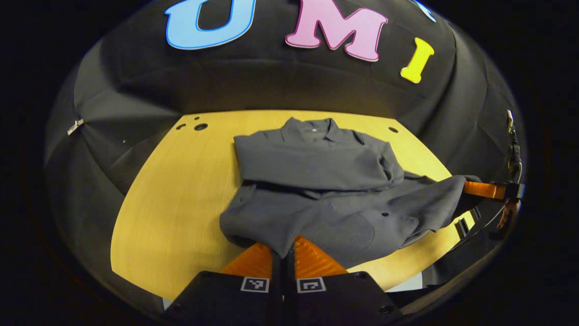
Q: Tell me how far into the scene the yellow wooden table at (179, 201) sits, measured from the camera. No need to be exact.
A: 28 cm
Q: what is distance of point (172, 213) to the camera
No need to be exact.
A: 25 cm
Q: Can you tell me whether point (356, 230) or point (325, 74) is closer to the camera?
A: Point (356, 230)
Q: Point (211, 64) is how far from the camera? No need to be exact.
A: 40 cm
Q: Point (402, 147) is how far from the camera? No need to be exact.
A: 55 cm
Q: Point (400, 63) is how far from the camera? No need to be exact.
A: 43 cm
